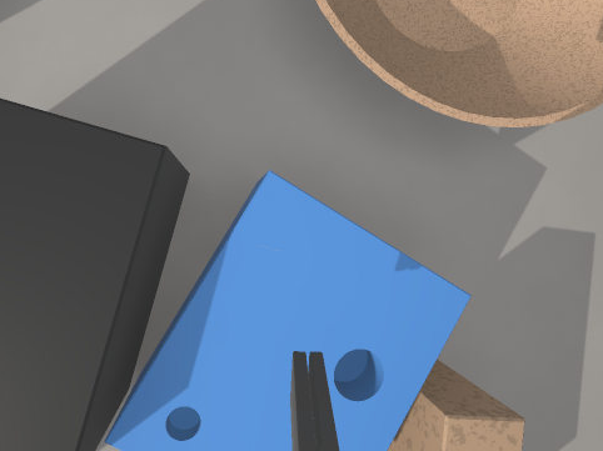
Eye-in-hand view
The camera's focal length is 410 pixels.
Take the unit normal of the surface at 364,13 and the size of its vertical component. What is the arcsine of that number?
About 47°
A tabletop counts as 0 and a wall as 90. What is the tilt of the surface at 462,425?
About 1°
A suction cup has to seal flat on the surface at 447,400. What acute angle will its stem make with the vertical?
About 90°
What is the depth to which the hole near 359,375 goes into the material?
About 1.7 centimeters
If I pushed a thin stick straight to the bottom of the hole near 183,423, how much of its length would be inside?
About 0.7 centimeters
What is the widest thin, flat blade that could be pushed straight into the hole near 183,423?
About 1.1 centimeters
